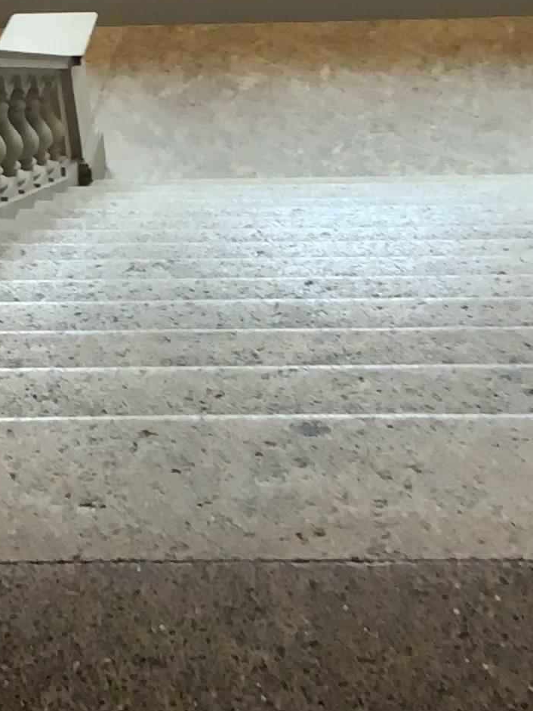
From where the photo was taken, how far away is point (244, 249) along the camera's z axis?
410 cm

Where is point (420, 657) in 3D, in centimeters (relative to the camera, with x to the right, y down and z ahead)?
(22, 43, 177)

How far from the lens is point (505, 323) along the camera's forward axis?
3025 millimetres

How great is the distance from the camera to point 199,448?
2.25m

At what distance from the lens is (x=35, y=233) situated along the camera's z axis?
4.34m

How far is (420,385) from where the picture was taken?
8.35 ft

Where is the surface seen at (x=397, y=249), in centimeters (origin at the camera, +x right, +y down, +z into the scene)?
(45, -36, 409)

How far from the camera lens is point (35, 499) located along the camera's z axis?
206 cm

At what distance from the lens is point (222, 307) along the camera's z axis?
132 inches

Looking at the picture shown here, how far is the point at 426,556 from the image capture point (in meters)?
1.92

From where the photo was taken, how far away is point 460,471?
2.10 m
